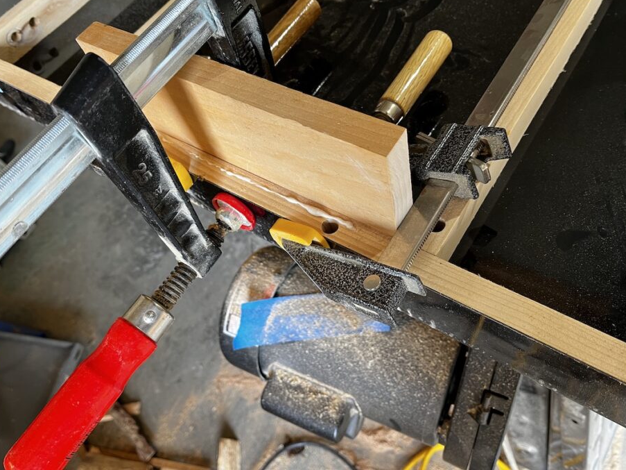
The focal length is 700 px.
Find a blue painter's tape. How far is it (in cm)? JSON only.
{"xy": [299, 321], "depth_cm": 67.3}
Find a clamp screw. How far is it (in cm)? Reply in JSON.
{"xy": [217, 233], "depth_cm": 55.8}
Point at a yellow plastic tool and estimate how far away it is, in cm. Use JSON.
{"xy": [295, 233], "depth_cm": 51.4}
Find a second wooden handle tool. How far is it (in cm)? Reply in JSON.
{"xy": [414, 77], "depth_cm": 54.3}
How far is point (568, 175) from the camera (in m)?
0.57
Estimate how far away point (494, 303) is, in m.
0.47
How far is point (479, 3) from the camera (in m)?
0.66
